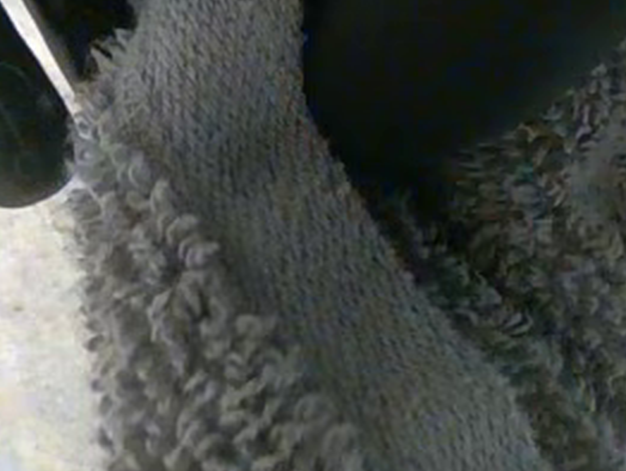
What's the z-distance of pixel (34, 450) from the camera? Measure in inches.
26.2 in

How far is pixel (70, 398) from me, looking through this camera? Measure in inches.
26.9 in

How far into the scene is pixel (8, 388), counting from the camera? Measure in inches.
26.5 in

Pixel (53, 357) is how far from the camera? Measure in inches.
27.2 in

How much distance separates the camera from pixel (53, 347)? Measure in inches.
27.2 in

What's the as-the-crow-flies distance from pixel (53, 347) to pixel (53, 357)? Measure in inches.
0.3 in

